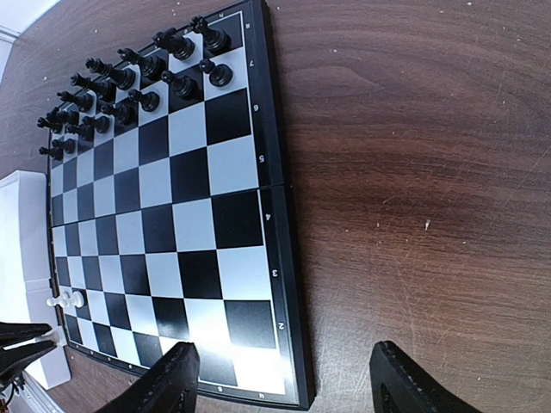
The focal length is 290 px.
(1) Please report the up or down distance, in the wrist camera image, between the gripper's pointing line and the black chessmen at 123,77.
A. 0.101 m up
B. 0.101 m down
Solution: A
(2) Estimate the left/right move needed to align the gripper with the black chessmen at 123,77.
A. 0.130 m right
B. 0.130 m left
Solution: B
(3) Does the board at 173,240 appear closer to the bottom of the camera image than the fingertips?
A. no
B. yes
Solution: A
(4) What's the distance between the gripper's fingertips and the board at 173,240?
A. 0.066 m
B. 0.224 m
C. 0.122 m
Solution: C
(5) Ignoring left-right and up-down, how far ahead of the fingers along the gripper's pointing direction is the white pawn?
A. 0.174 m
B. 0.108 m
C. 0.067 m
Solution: B
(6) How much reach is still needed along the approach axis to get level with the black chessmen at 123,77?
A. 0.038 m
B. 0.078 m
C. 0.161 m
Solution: C
